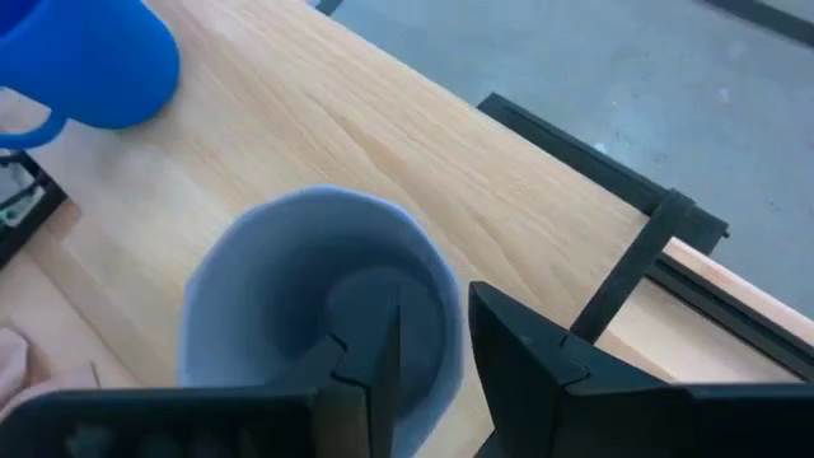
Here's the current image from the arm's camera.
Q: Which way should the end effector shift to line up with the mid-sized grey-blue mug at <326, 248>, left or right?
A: Left
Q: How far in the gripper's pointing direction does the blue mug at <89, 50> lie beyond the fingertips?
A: 14 cm
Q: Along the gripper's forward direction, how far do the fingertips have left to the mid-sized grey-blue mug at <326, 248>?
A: 4 cm
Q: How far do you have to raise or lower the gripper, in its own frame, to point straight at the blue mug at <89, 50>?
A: Up 7 cm
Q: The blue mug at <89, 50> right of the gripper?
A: No
